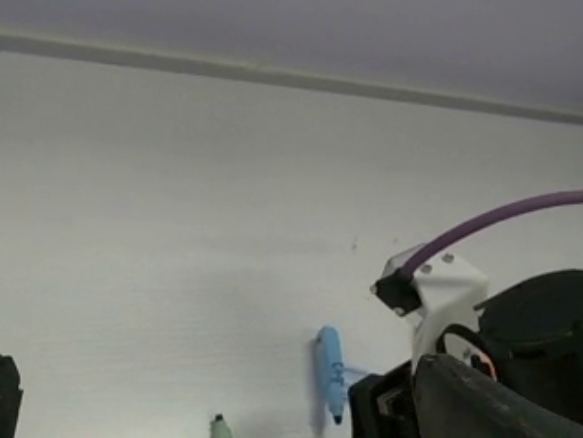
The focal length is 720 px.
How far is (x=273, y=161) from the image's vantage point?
64.3 cm

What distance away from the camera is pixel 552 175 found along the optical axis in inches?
31.24

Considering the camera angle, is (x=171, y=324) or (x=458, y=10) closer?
(x=171, y=324)

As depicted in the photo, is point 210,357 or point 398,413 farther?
point 210,357

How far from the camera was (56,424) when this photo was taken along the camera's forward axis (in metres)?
0.420

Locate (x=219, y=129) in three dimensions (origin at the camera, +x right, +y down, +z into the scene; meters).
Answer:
(-0.064, -0.077, 0.642)

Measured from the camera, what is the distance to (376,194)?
26.22 inches

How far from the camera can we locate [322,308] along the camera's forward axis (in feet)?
1.830

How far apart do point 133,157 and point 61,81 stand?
96 mm

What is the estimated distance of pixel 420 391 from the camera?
0.154m

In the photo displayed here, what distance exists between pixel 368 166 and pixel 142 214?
0.235 meters

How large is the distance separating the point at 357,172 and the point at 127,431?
0.340 metres

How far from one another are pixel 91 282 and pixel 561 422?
0.429 m

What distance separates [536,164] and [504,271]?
0.585 ft

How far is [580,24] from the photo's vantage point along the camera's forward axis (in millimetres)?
811

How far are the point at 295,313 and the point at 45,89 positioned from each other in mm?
278

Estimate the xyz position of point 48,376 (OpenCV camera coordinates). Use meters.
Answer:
(-0.153, 0.099, 0.438)

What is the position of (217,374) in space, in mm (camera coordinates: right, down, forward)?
(-51, 107, 485)

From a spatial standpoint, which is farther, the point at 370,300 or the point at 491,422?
the point at 370,300

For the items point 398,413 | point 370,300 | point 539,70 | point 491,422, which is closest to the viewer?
point 491,422

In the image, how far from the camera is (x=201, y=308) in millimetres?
514

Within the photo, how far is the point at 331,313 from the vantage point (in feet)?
1.832

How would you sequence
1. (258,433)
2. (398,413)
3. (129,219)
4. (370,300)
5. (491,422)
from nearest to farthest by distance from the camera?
(491,422), (398,413), (258,433), (129,219), (370,300)
